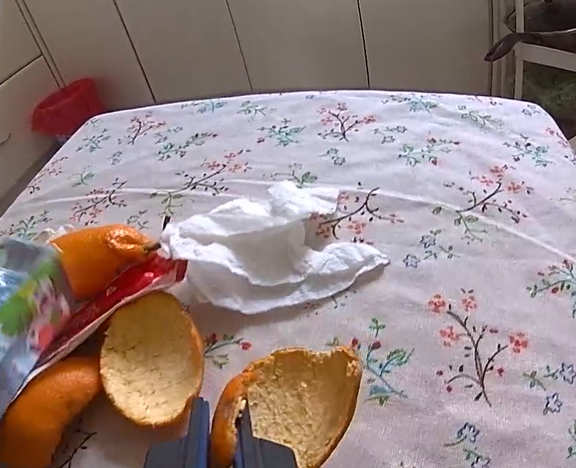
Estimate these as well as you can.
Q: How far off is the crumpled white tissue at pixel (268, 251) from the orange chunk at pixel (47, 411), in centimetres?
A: 13.5
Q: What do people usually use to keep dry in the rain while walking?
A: An umbrella or a raincoat.
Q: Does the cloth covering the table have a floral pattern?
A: Yes, it does.
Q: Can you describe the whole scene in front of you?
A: I'm looking over a table covered with a white cloth that has a floral pattern, with pieces of orange peel, a crumpled white tissue and some shiny, colorful packaging on it. The dark tips of my gripper are at the bottom edge, close to one of the peels. Behind the table are pale panels and something red off to the left.
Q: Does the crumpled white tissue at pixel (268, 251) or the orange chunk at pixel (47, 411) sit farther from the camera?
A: crumpled white tissue
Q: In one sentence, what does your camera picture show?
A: It shows orange peels, a crumpled white tissue and some wrapper-like packaging on a table with a flowery cloth, with my gripper at the bottom edge.
